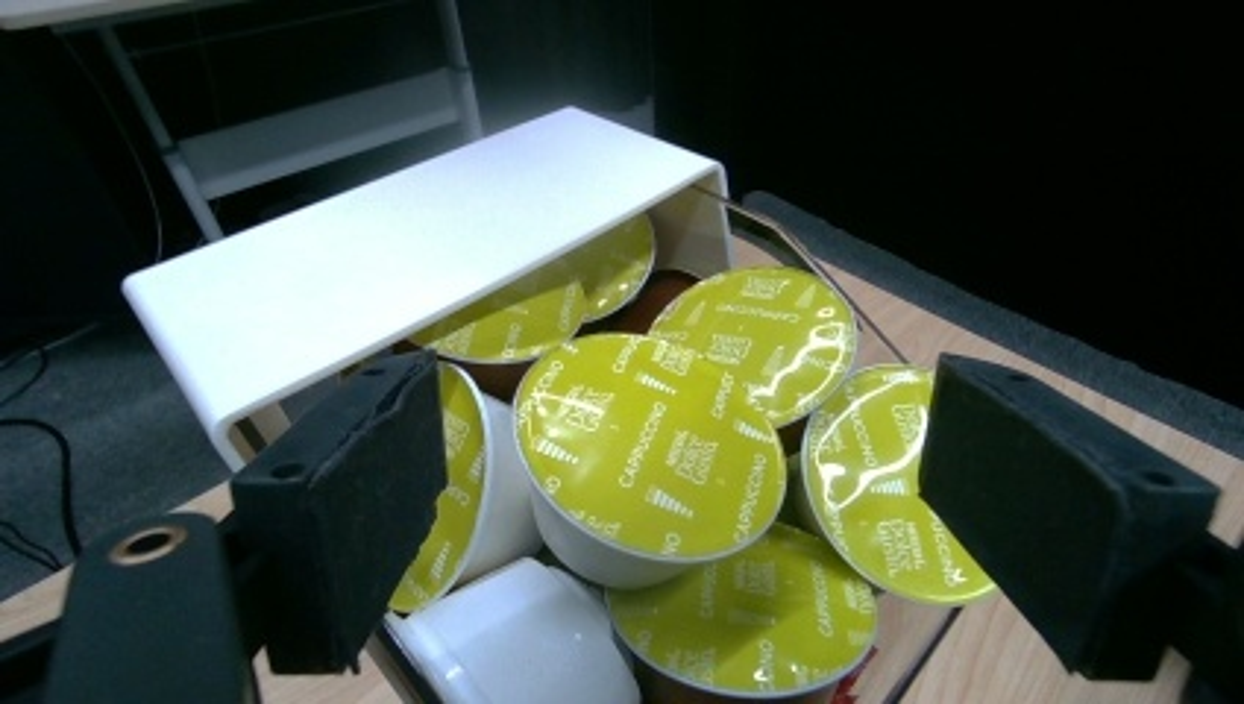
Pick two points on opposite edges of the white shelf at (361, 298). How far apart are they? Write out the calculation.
Physical size ≈ 13.6 cm
Endpoints: (173, 375), (706, 159)
Size in the image = √((706 − 173)² + (375 − 159)²) = 575 px
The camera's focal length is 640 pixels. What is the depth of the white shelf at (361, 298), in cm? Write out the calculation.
Depth = focal length × physical size / size in the image = 640 × 13.6 / 575 = 15.1 cm
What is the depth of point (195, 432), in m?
1.31
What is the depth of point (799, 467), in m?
0.14
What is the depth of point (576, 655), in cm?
11.2
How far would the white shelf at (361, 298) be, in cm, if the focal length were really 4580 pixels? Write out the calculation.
Depth = focal length × physical size / size in the image = 4580 × 13.6 / 575 = 108.3 cm
